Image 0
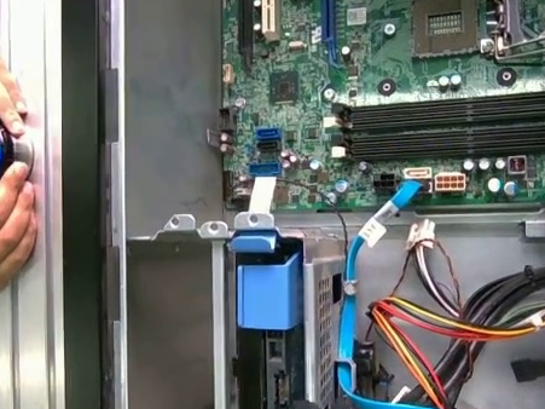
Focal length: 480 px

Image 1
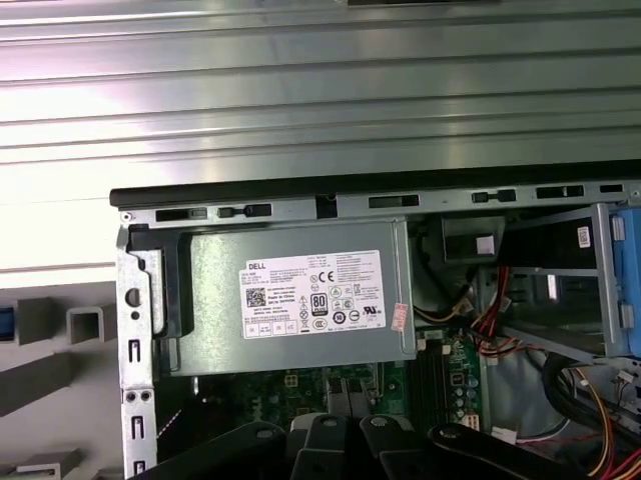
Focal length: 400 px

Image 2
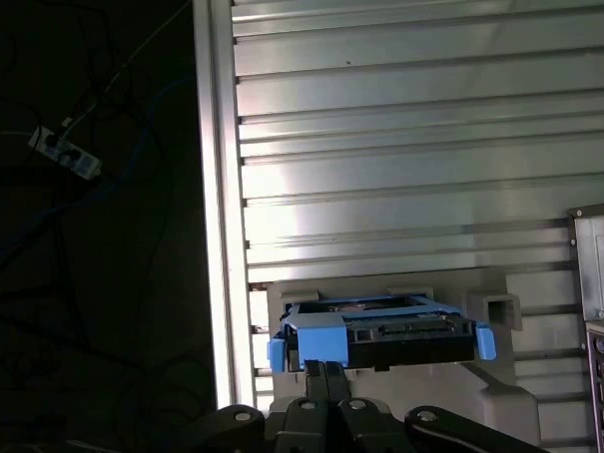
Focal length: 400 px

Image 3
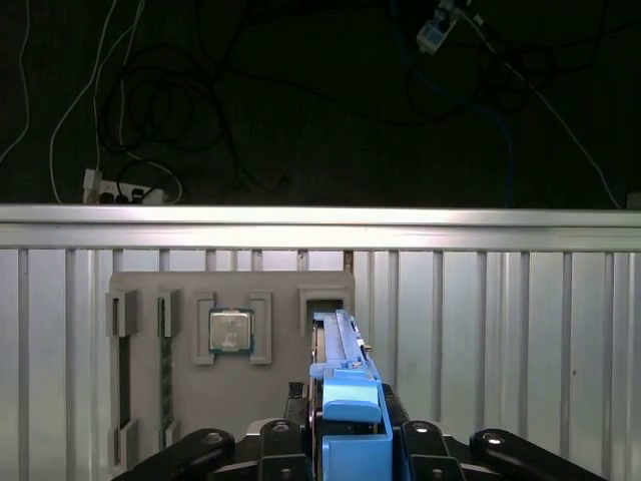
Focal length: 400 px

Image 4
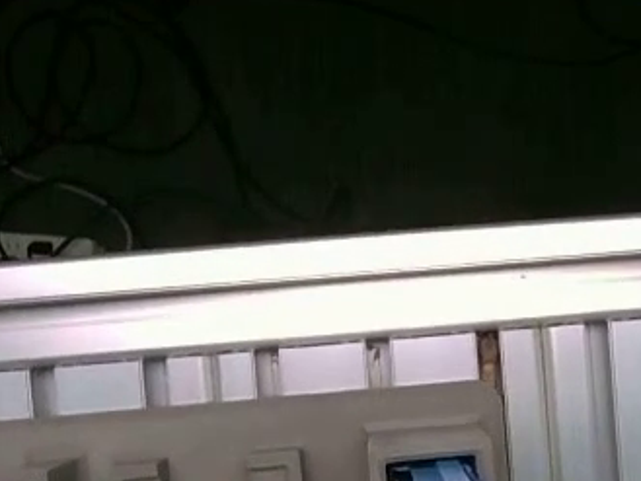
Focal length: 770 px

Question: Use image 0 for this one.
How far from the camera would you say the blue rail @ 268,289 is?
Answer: Depth: 196 millimetres.

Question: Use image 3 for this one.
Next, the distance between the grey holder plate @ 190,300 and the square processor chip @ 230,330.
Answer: Somewhere around 43 millimetres.

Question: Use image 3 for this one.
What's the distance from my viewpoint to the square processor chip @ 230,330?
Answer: Estimated at 322 millimetres.

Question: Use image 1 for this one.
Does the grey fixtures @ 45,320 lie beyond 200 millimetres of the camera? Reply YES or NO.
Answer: YES

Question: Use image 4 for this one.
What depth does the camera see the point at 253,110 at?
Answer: The depth is 1143 millimetres.

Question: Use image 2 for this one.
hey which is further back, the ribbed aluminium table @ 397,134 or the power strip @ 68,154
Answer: The power strip is deeper.

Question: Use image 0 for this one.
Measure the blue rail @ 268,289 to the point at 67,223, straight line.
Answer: Just about 92 millimetres.

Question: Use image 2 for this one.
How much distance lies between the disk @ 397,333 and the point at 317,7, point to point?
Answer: About 319 millimetres apart.

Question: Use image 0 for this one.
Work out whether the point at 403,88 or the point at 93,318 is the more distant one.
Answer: The point at 403,88, I'd say.

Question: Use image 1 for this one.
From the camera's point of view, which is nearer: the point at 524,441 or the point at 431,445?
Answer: The point at 431,445, I think.

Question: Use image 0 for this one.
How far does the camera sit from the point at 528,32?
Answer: Maybe 301 millimetres.

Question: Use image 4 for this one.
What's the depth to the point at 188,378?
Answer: 279 millimetres, roughly.

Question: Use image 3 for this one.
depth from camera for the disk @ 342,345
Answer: 187 millimetres from the camera.

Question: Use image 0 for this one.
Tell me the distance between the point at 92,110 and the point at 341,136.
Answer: 160 millimetres or so.

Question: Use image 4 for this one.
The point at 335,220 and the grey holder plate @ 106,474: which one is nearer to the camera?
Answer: Looks like the grey holder plate @ 106,474.

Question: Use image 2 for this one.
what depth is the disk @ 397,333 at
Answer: I'd estimate 211 millimetres.

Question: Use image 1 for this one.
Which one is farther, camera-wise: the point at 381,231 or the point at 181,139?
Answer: The point at 181,139, it's more distant.

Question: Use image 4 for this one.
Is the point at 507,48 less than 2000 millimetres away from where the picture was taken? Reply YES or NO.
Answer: YES

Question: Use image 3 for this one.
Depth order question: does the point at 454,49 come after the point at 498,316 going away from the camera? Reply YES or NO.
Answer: YES

